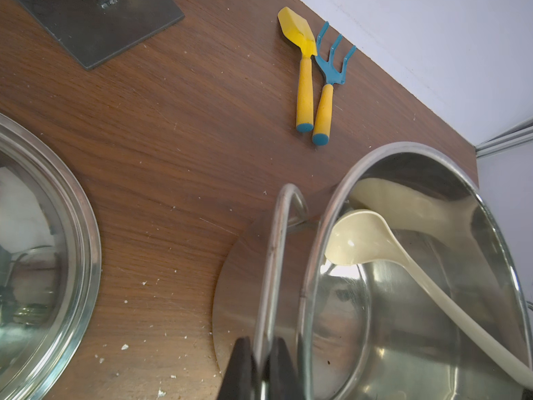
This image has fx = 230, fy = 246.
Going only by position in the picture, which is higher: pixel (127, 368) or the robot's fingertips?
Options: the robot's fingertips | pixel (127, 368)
the robot's fingertips
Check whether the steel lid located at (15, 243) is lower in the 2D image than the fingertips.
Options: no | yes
no
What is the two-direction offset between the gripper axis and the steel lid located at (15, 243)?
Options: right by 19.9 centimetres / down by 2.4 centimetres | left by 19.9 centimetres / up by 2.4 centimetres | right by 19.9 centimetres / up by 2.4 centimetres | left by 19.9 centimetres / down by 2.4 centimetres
left by 19.9 centimetres / down by 2.4 centimetres
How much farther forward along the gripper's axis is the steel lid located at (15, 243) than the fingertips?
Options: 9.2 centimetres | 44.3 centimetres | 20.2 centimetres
9.2 centimetres
